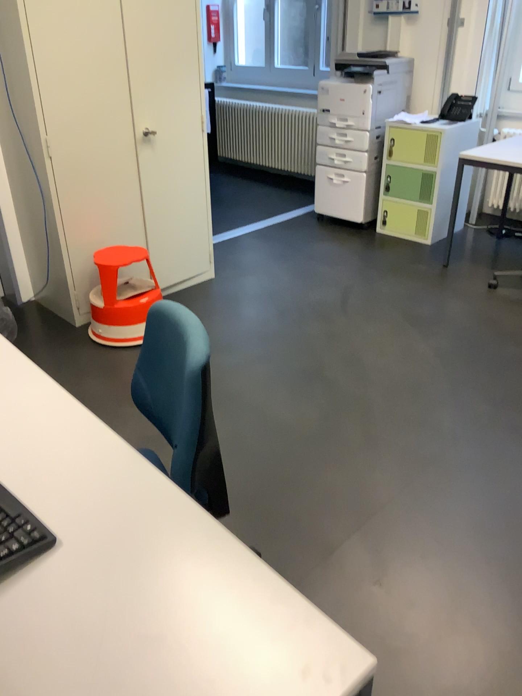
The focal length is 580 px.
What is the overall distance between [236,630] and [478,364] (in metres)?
2.28

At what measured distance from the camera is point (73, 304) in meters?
3.16

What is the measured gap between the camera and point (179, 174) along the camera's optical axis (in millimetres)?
3354

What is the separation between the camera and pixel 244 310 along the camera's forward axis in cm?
332

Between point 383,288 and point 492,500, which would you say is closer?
point 492,500

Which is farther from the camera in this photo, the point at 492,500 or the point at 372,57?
the point at 372,57

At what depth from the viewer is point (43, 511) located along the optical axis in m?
1.00

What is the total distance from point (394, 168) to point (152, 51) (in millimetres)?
2020

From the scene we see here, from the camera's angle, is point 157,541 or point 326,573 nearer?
point 157,541

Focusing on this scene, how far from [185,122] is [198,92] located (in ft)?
0.66

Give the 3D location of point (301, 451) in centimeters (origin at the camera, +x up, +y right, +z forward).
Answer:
(-43, 16, 224)

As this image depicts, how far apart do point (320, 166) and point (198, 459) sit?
12.1ft

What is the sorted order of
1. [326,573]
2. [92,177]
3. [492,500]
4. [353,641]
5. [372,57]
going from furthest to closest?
[372,57]
[92,177]
[492,500]
[326,573]
[353,641]

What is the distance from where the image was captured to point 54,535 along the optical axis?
95 cm

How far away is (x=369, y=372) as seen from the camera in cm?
272

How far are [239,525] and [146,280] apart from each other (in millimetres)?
1678

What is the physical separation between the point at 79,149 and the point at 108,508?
2335 millimetres

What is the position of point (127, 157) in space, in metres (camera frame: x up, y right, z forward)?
(0.97, -0.70, 3.07)

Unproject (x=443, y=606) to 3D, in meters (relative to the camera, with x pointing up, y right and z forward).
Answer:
(-0.75, 0.52, 1.64)

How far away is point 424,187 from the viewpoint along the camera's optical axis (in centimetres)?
420

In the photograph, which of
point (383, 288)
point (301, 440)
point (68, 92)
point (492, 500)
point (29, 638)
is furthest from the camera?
point (383, 288)

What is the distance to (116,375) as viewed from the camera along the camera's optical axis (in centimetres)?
270

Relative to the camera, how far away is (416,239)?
4344 mm
